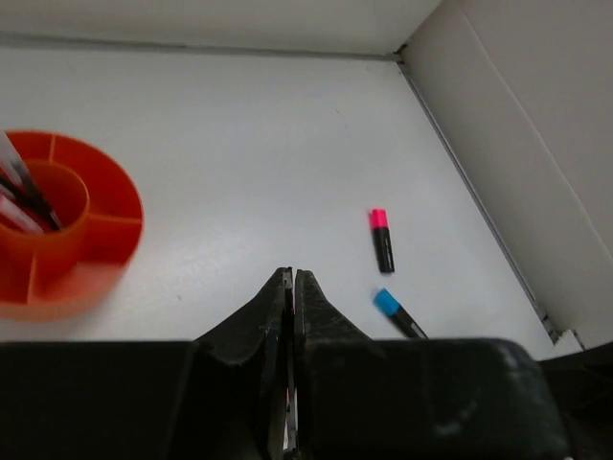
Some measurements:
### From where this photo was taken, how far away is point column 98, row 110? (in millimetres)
441 mm

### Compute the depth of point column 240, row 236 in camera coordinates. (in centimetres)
47.6 cm

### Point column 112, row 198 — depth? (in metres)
0.341 m

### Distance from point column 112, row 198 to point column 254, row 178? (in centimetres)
21.2 cm

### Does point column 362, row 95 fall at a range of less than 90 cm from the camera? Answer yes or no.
yes

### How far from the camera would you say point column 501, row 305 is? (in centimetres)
70.7 cm

